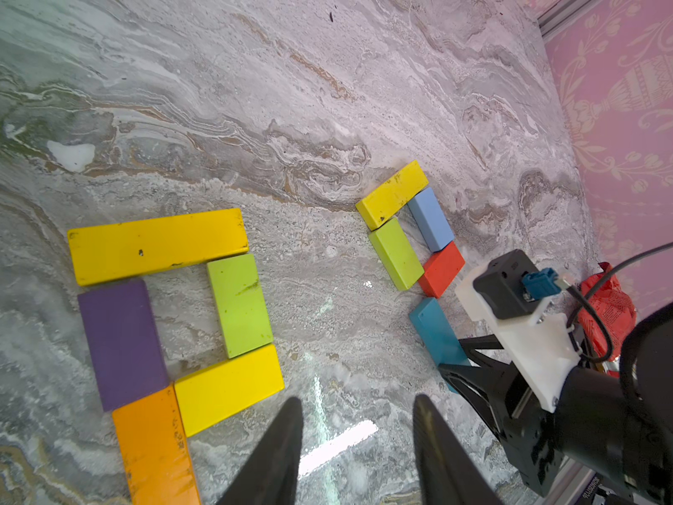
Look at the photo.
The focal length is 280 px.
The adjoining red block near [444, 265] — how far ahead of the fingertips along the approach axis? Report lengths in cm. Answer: 19.6 cm
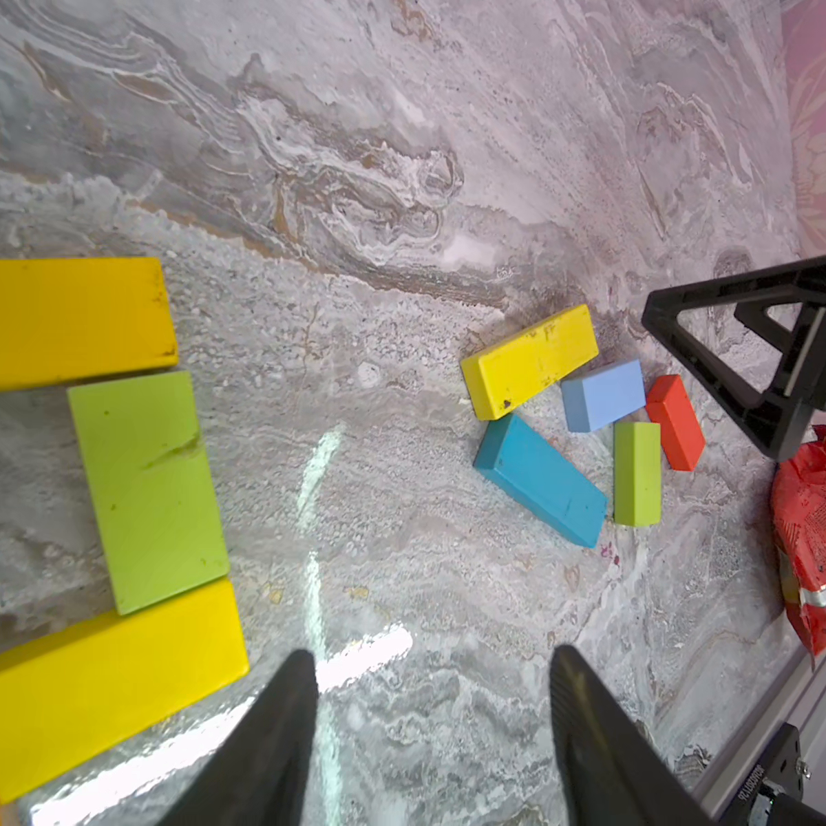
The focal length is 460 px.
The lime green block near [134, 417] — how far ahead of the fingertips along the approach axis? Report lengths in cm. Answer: 5.3 cm
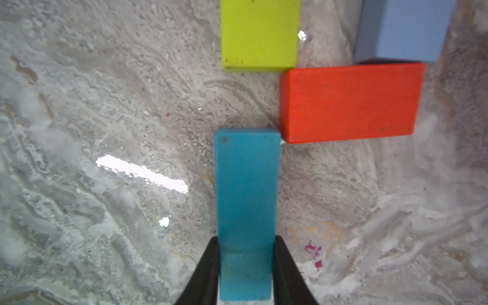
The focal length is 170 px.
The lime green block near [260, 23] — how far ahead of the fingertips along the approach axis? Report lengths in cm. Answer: 1.4 cm
